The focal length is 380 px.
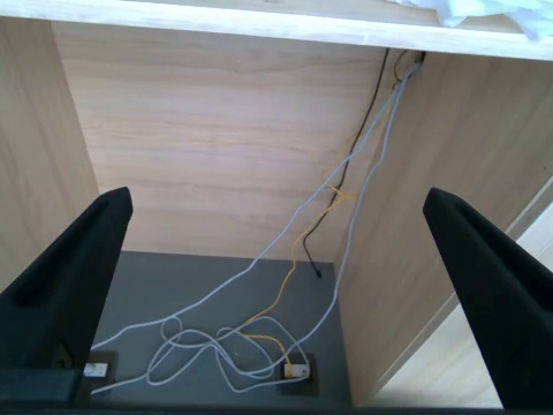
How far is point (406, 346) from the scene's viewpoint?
0.740m

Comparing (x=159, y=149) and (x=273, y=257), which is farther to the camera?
(x=273, y=257)

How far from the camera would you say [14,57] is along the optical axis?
64.0 centimetres

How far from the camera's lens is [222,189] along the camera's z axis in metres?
1.042

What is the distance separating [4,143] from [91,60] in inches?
10.48

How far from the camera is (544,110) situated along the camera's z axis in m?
0.463

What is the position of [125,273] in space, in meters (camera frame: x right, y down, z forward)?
(-0.460, 0.203, 1.159)

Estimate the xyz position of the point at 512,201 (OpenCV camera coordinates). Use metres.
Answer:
(0.292, -0.007, 0.503)

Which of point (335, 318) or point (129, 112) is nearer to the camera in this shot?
point (129, 112)

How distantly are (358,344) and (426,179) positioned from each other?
0.484 m

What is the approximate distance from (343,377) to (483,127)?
74.2 centimetres

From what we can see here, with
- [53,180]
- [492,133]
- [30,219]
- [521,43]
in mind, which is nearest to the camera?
[521,43]

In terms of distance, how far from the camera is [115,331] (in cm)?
103.6

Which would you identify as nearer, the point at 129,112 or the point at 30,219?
the point at 30,219

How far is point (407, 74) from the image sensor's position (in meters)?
0.786

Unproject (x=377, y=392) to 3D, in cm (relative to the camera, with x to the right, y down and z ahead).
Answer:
(21.9, 40.4, 85.8)

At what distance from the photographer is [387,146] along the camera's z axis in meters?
0.884

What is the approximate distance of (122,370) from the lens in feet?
3.216

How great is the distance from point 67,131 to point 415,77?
73.1 centimetres

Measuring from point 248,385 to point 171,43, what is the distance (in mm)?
827

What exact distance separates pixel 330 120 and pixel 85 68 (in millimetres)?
535

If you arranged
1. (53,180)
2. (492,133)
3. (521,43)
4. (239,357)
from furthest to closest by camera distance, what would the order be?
1. (239,357)
2. (53,180)
3. (492,133)
4. (521,43)

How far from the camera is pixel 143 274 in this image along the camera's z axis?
3.796ft
